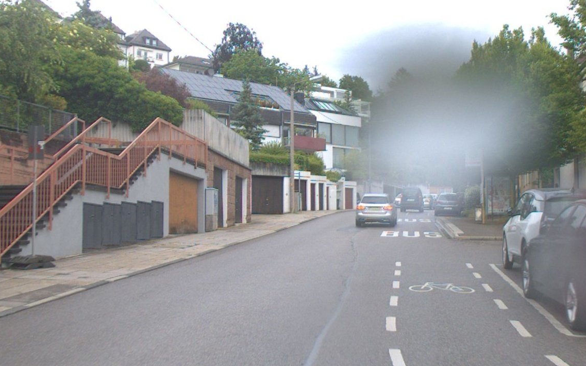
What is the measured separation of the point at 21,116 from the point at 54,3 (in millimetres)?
3269

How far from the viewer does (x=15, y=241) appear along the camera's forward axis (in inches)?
657

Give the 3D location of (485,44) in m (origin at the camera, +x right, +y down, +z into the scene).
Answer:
(9.45, -6.47, 40.25)

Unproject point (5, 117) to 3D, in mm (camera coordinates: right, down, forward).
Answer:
(-7553, -1647, 22545)

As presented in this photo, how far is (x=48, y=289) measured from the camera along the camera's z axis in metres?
13.3

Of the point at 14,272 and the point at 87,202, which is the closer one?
the point at 14,272

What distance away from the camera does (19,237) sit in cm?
1690

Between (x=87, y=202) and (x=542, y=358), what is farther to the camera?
(x=87, y=202)

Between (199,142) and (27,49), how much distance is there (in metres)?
8.64

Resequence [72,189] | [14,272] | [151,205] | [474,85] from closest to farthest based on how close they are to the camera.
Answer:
[14,272], [72,189], [151,205], [474,85]

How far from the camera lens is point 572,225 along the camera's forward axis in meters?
10.1

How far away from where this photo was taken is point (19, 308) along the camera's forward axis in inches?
455

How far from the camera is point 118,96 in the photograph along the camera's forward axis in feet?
105

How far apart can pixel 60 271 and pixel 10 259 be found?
1.01 m

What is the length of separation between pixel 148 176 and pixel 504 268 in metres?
11.6

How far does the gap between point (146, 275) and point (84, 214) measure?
176 inches

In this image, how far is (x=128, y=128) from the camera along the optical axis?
32.5m

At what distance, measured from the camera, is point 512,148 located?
30.9 meters

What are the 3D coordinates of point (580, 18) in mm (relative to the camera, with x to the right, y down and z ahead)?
(6416, -3499, 18168)

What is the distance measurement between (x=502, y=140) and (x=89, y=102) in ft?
51.9

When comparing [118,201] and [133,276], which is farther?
[118,201]

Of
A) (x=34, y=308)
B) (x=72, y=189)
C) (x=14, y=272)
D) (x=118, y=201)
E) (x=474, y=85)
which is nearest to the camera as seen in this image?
(x=34, y=308)

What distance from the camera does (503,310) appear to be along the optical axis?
1065 centimetres
